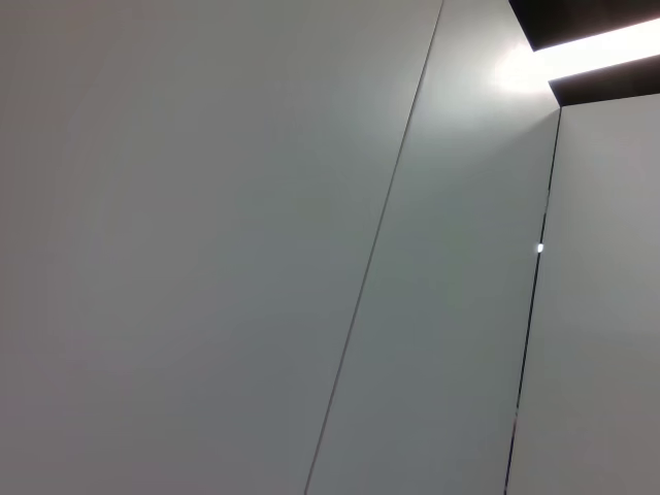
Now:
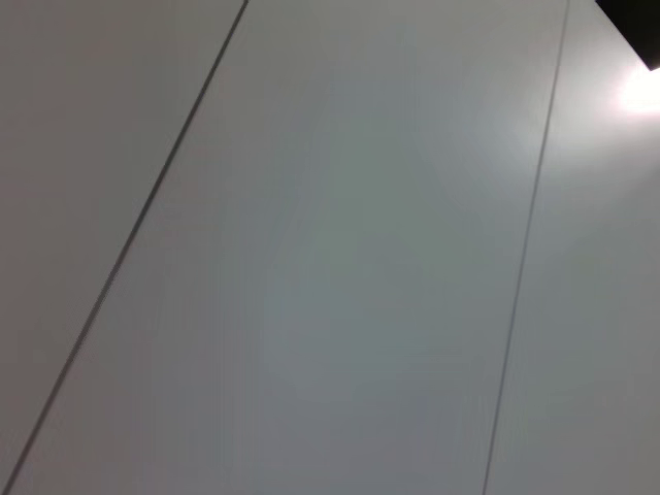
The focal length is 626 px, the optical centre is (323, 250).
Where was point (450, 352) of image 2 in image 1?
[295, 297]
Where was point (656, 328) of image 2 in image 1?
[500, 293]
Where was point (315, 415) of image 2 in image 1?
[123, 358]
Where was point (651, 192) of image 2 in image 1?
[512, 158]
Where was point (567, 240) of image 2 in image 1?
[429, 194]
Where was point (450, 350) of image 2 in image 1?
[295, 295]
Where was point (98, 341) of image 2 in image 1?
out of view
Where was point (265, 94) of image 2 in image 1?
out of view
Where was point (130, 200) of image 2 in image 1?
out of view
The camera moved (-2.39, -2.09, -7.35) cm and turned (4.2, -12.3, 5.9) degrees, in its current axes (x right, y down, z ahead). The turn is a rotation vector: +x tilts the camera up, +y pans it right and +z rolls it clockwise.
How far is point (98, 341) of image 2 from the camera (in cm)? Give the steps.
In image 1: out of view, so can't triangulate
Depth ≈ 40.9 cm
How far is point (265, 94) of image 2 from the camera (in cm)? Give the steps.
In image 1: out of view, so can't triangulate
Depth ≈ 48.6 cm
